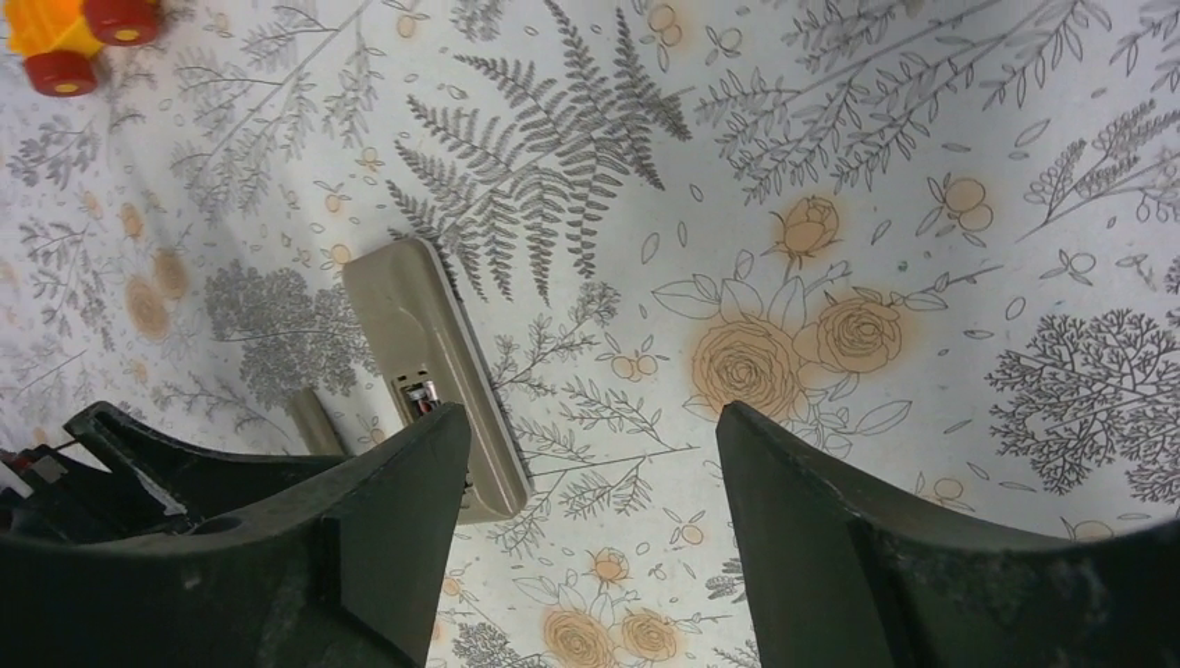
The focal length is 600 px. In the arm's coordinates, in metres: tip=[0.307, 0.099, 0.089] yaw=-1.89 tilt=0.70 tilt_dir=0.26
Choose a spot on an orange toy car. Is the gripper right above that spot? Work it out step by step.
Orange toy car: at (63, 28)
Where the gripper would land: (693, 324)
Offset right in the image ≈ -0.309 m
Offset up in the image ≈ 0.121 m
Image right, in the arm's axes = (cos(yaw), sin(yaw)) = (cos(-1.89), sin(-1.89)) = (-0.314, -0.949)
Image up, in the arm's axes = (-sin(yaw), cos(yaw)) = (0.949, -0.314)
Move = offset right × image right + offset up × image up = -0.309 × (-0.314, -0.949) + 0.121 × (0.949, -0.314) = (0.212, 0.255) m
Target = tip + move = (0.307, 0.099) + (0.212, 0.255) = (0.519, 0.354) m
Length of the move = √(0.212² + 0.255²) = 0.332 m
Lined up (within 0.02 m)? 0.332 ≥ 0.02, so no
